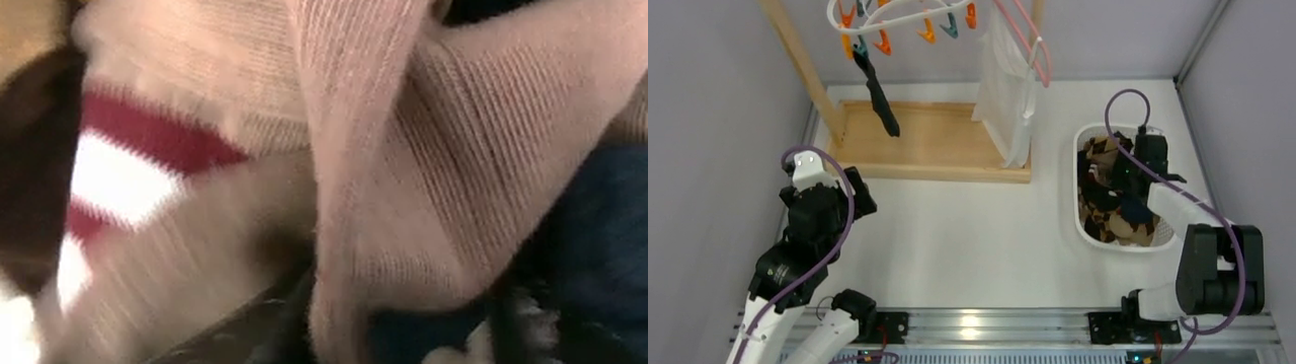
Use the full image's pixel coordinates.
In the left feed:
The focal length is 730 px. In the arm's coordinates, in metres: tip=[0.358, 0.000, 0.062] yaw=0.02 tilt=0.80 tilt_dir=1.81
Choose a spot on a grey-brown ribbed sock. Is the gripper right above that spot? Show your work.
Grey-brown ribbed sock: at (390, 132)
Spot straight below the gripper: (408, 255)
Error right in the image ≈ 0.009 m, ignoring height (the point only appears left of the landing spot because of the viewpoint)
Error up in the image ≈ 0.028 m
Image right, in the arm's axes = (cos(yaw), sin(yaw)) = (cos(0.02), sin(0.02)) = (1.000, 0.020)
Image up, in the arm's axes = (-sin(yaw), cos(yaw)) = (-0.020, 1.000)
Move = error right × image right + error up × image up = 0.009 × (1.000, 0.020) + 0.028 × (-0.020, 1.000) = (0.008, 0.028) m
Goal = tip + move = (0.358, 0.000) + (0.008, 0.028) = (0.366, 0.028) m
Distance to move = √(0.008² + 0.028²) = 0.029 m
Lined up (within 0.02 m)? 0.029 ≥ 0.02, so no
